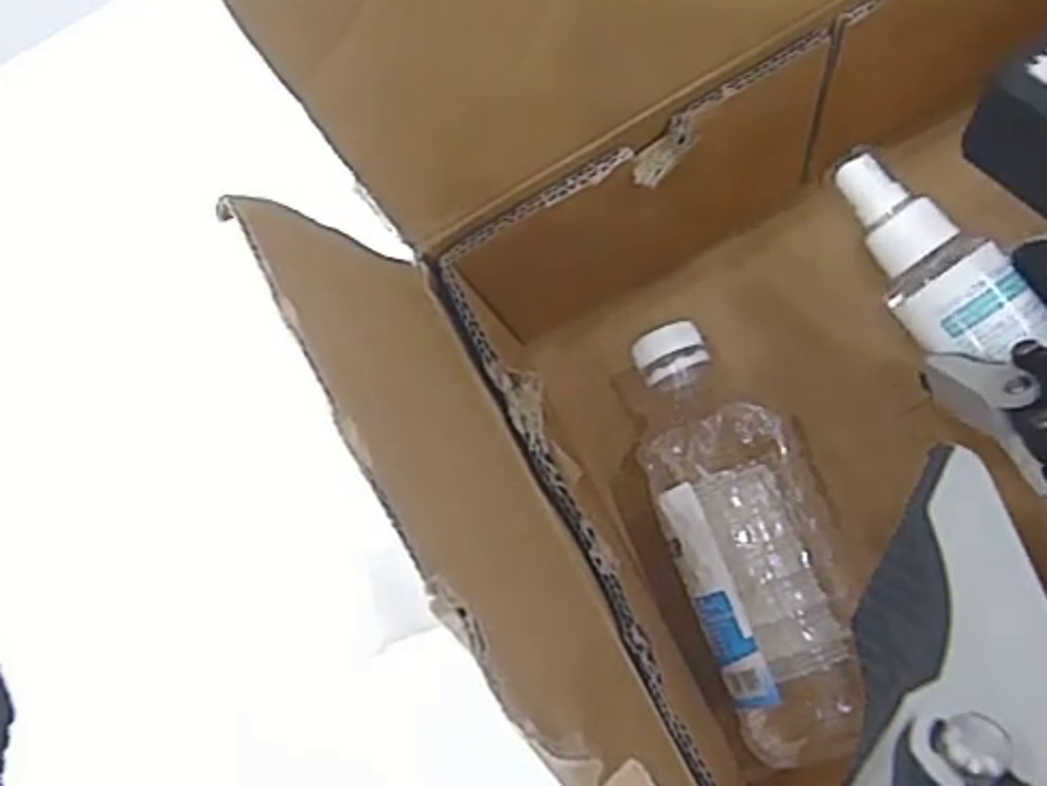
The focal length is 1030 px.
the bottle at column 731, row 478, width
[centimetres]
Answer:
6.6cm
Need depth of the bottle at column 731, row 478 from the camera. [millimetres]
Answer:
It's roughly 418mm from the lens.
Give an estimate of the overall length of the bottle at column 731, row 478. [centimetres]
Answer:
18.6cm.
